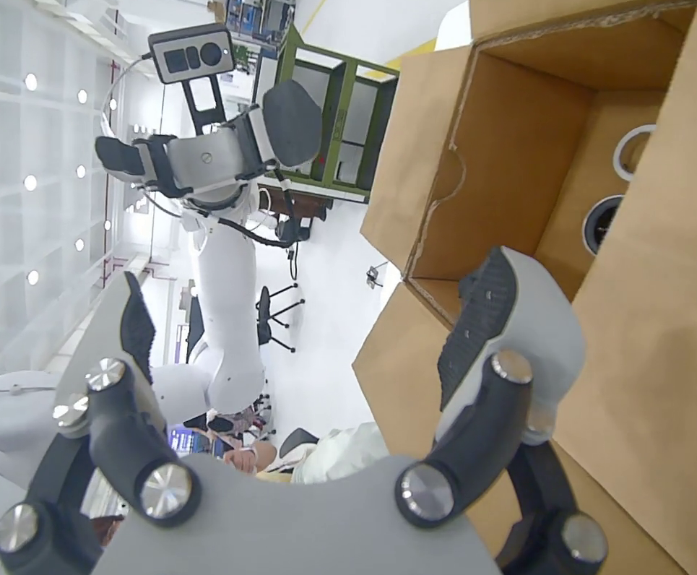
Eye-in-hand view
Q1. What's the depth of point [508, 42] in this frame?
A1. 24.8 cm

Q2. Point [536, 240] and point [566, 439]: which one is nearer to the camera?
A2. point [566, 439]

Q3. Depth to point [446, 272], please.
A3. 39.3 cm

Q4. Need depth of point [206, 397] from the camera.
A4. 51.1 cm

